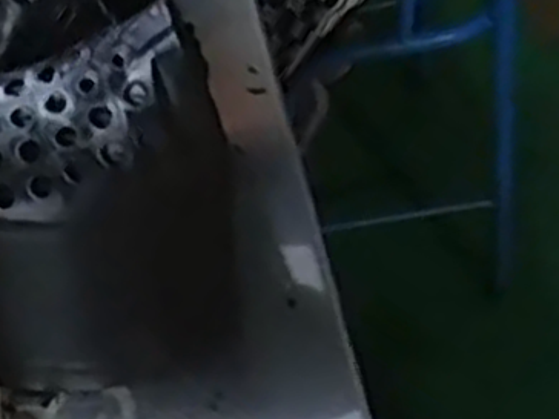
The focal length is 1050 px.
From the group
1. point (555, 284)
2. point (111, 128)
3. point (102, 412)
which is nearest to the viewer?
point (111, 128)

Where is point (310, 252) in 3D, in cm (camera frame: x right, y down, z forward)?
(1.7, 2.4, 58.8)

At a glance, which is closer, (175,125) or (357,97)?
(175,125)

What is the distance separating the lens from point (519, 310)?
1640 millimetres

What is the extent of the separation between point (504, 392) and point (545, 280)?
7.52 inches

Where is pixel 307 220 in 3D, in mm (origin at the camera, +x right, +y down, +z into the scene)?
(16, 6, 600)

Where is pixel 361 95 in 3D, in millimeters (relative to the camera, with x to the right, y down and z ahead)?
(126, -175, 1649)

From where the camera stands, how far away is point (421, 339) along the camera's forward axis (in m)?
1.701

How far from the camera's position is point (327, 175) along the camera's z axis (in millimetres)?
1684

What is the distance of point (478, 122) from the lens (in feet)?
5.303

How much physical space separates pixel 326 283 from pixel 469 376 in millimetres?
1155

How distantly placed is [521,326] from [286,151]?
110.6 centimetres

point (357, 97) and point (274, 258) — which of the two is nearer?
point (274, 258)

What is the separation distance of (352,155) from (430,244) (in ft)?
0.609

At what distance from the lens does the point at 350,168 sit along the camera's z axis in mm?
1683

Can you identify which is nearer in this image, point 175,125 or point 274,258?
point 175,125

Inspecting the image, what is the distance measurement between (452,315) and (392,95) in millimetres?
359

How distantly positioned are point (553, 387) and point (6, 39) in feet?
4.370

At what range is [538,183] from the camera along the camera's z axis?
5.235 feet

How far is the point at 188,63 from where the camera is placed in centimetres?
44.2

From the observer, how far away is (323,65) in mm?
1282

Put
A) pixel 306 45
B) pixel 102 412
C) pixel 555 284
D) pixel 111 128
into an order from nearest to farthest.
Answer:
pixel 111 128 < pixel 102 412 < pixel 306 45 < pixel 555 284

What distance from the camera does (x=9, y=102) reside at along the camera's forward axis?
0.444m
